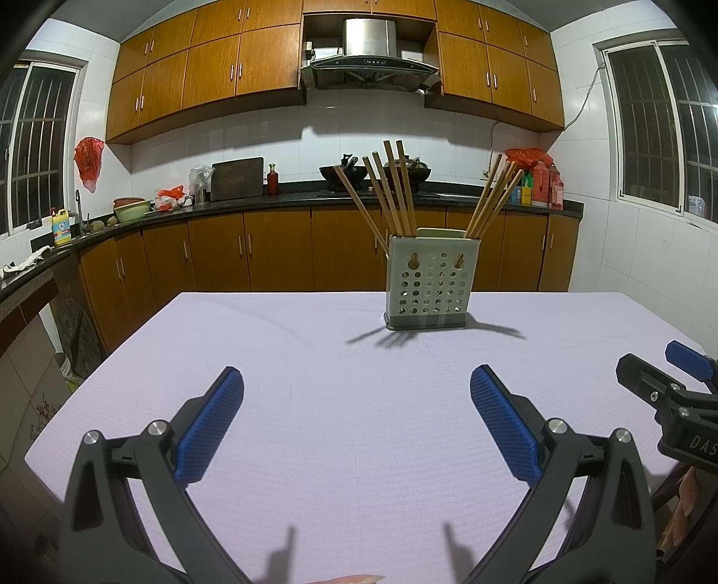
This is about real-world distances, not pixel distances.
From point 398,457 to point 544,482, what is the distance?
19.8cm

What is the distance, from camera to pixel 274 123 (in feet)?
5.704

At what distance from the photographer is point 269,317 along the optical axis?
0.465 m

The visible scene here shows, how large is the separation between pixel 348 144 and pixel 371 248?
0.917 metres

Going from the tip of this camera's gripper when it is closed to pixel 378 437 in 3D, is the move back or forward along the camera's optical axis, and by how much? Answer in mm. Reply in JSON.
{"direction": "forward", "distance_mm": 107}

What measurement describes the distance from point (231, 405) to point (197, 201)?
2.224 m

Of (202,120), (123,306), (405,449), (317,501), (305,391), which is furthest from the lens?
(202,120)

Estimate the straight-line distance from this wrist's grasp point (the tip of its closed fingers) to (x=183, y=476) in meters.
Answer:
0.093

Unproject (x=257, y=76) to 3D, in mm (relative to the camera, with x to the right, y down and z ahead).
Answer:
(-645, -1393, 1275)

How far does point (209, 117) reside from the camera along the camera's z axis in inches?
62.21

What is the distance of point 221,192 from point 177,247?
0.620 m

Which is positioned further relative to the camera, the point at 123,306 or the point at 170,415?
the point at 123,306

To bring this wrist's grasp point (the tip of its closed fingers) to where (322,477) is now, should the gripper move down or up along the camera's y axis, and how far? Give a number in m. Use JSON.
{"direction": "down", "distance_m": 0.120}

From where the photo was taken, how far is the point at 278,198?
1.614m

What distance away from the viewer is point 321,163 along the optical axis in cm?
188.9

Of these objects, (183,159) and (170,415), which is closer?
(170,415)

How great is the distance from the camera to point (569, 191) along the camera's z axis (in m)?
1.659

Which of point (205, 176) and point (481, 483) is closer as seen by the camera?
point (481, 483)

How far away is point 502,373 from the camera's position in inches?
12.38

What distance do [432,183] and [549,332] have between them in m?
1.868

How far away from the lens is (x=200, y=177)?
1.730 metres

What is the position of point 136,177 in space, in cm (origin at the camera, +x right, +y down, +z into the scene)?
(-199.7, -104.9, 171.6)

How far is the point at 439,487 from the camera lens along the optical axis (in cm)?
18.1

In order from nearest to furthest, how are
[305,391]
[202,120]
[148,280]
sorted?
[305,391] → [148,280] → [202,120]

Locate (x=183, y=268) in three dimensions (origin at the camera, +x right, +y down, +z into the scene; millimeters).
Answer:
(-1114, -161, 1500)

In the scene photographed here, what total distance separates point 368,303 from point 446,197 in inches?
52.93

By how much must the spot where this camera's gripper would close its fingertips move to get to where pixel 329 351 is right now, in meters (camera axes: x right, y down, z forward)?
(-0.039, 0.045, 0.242)
